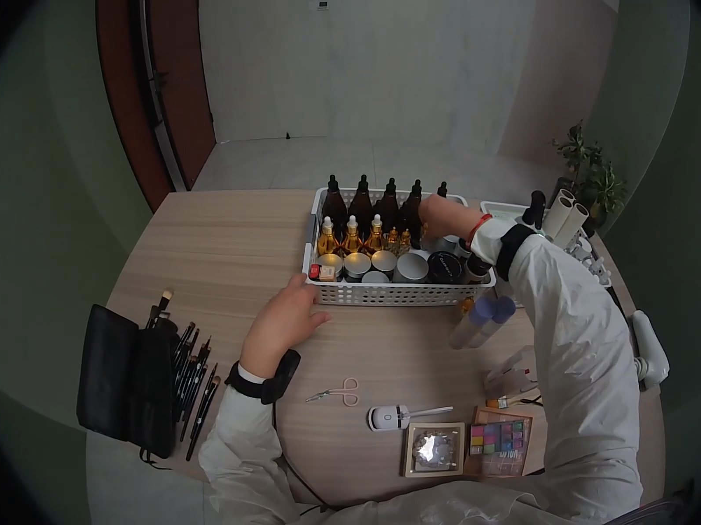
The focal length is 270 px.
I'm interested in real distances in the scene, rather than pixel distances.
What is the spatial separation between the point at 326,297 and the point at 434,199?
0.799ft

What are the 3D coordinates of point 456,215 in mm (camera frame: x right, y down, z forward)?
(146, -65, 350)

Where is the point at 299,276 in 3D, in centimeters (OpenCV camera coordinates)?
(-7.3, 2.1, 38.2)

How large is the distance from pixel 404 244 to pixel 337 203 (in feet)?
0.531

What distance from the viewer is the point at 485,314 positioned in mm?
346

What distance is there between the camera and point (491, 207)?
554 millimetres

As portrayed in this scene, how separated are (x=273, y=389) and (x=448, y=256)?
35.9cm

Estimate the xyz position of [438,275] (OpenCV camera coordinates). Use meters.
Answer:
(0.150, 0.022, 0.443)

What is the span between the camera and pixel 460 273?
17.40 inches

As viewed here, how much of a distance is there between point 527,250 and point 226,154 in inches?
98.42

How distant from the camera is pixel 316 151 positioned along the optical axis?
2.276 meters

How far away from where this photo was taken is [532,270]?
23.8 cm

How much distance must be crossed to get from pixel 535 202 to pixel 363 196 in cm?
34.0

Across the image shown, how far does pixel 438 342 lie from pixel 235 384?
0.331 meters

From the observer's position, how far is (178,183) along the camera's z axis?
1.754 m

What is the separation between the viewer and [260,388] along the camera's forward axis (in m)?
0.264

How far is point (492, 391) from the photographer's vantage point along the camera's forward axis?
1.198 ft

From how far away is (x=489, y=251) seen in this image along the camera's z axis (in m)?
0.296
